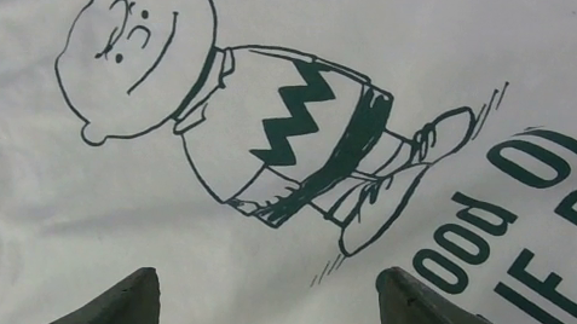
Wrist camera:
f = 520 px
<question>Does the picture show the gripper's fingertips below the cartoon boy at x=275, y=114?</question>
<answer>Yes</answer>
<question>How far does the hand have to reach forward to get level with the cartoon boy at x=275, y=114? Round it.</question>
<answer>0.11 m</answer>
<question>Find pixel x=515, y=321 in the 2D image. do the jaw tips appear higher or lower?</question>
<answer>Higher</answer>
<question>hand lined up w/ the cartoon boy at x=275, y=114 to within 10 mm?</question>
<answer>No</answer>
